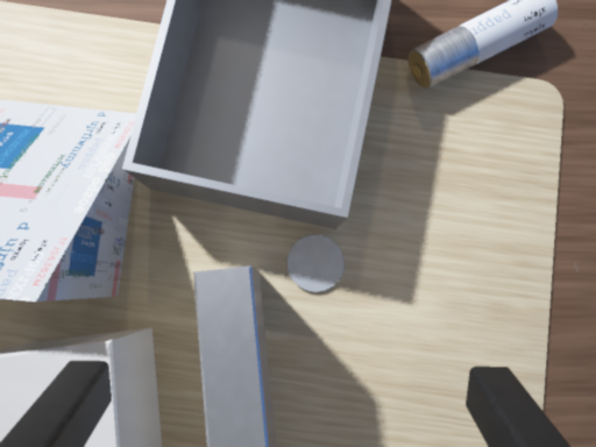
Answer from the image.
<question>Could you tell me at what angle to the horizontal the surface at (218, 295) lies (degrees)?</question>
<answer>~0°</answer>
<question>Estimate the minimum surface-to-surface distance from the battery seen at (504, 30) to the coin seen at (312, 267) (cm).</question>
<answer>~7.9 cm</answer>
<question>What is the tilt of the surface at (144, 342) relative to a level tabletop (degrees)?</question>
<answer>~90°</answer>
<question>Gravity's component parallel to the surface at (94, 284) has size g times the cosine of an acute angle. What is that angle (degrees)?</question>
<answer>~0°</answer>
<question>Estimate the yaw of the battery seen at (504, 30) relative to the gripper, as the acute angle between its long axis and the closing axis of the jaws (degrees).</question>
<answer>~29°</answer>
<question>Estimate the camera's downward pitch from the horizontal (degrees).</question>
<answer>~82°</answer>
